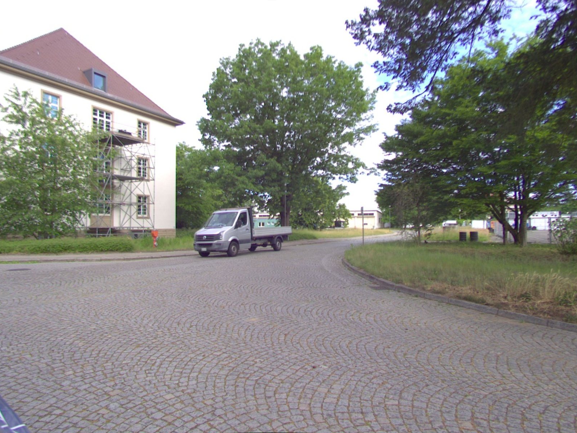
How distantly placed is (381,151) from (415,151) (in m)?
4.20

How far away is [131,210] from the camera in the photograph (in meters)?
32.4

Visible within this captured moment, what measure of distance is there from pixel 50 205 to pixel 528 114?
23.5m

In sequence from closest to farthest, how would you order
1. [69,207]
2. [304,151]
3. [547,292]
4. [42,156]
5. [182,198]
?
[547,292] < [69,207] < [42,156] < [304,151] < [182,198]

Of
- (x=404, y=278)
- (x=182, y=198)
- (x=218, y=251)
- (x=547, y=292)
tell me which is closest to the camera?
(x=547, y=292)

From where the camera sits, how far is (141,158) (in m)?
33.5

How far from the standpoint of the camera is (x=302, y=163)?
1295 inches

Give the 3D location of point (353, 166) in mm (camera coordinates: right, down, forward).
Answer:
(6261, -4638, 34743)

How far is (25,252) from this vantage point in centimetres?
1752

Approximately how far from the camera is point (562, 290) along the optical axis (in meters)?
6.61

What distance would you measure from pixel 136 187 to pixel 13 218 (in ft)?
43.0

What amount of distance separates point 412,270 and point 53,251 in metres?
16.8

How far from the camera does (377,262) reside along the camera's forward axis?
13.6 m

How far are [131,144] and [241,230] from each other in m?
18.4

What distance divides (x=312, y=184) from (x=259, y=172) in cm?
1025

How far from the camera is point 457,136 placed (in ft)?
68.3

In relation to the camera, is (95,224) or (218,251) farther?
(95,224)

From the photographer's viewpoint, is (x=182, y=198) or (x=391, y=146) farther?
(x=182, y=198)

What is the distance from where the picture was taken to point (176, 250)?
68.2 ft

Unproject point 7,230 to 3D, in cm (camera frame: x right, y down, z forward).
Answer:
(-1644, 82, 2041)

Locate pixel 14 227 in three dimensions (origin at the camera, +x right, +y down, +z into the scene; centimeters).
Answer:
(-1677, 63, 2138)

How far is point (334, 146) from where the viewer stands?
32.6 metres

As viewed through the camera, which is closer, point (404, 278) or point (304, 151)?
point (404, 278)
